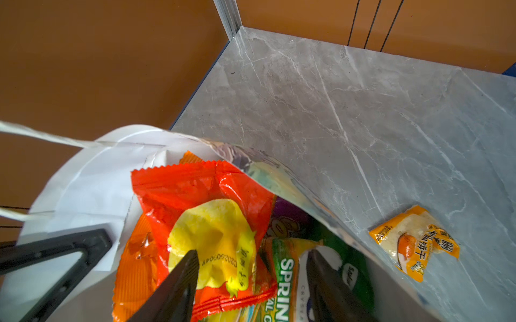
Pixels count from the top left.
> I need to point straight at the red snack packet at (171, 189). How much left/right, how much up/down?
[a] left by 0.050m, then up by 0.022m [b] right by 0.050m, then down by 0.022m [c] right by 0.050m, then up by 0.022m [d] left by 0.050m, then down by 0.022m
[a] left by 0.050m, then up by 0.022m
> Does the small orange packet at (411, 236) sit on the left-hand side of the gripper in this picture?
[a] No [b] Yes
[a] No
> What's the approach distance from the fingertips to the red snack packet at (171, 189)?
[a] 0.043m [b] 0.068m [c] 0.027m
[c] 0.027m
